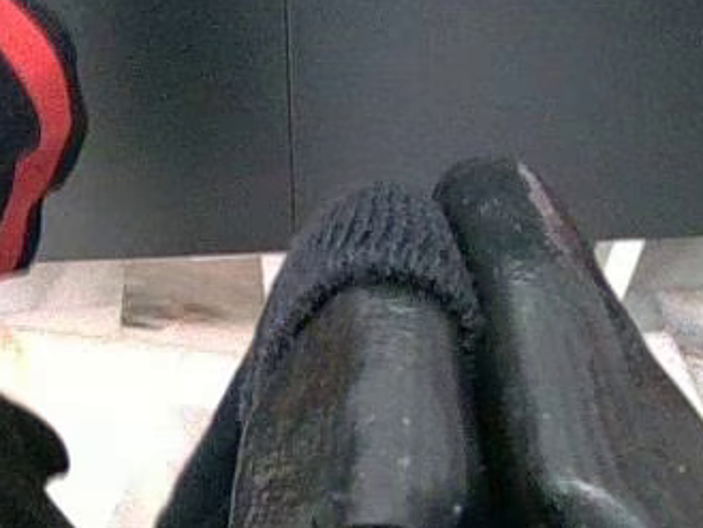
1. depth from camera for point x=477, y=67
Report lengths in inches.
Seen from the camera, point x=477, y=67 lies at a depth of 27.2 inches.
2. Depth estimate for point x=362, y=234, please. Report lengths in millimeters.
The camera is separated from point x=362, y=234 by 71 millimeters.
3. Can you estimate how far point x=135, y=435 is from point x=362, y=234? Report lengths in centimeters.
The Euclidean distance from point x=362, y=234 to point x=135, y=435 measures 89.3 centimeters.
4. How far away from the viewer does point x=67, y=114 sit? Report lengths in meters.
Measured from the camera, point x=67, y=114 is 0.211 meters away.
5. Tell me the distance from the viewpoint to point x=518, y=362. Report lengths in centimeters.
Point x=518, y=362 appears at a camera distance of 6.3 centimeters.
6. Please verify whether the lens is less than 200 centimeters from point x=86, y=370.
Yes
